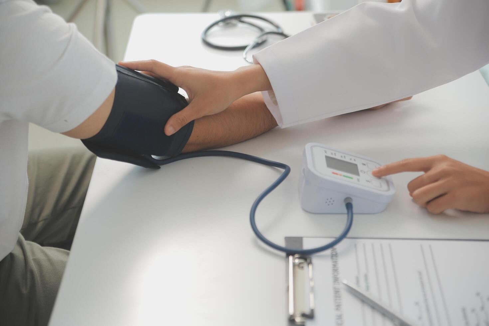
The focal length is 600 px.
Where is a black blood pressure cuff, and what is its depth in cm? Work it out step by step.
Location: (140, 121)
Edges: (117, 160), (164, 81)
Size in the image = √((164 − 117)² + (160 − 81)²) = 92 px
Real size ≈ 12.8 cm
Depth = focal length × real size ÷ size in the image = 600 × 12.8 ÷ 92 = 83.5 cm
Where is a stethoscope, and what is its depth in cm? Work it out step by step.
Location: (234, 22)
Edges: (202, 33), (287, 35)
Size in the image = √((287 − 202)² + (35 − 33)²) = 85 px
Real size ≈ 16.9 cm
Depth = focal length × real size ÷ size in the image = 600 × 16.9 ÷ 85 = 119.3 cm
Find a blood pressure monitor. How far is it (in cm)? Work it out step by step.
Location: (341, 182)
Edges: (301, 171), (392, 195)
Size in the image = √((392 − 301)² + (195 − 171)²) = 94 px
Real size ≈ 12.4 cm
Depth = focal length × real size ÷ size in the image = 600 × 12.4 ÷ 94 = 79.1 cm
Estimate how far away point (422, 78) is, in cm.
92.2
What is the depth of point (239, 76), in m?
0.895
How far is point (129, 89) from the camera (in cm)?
80.4
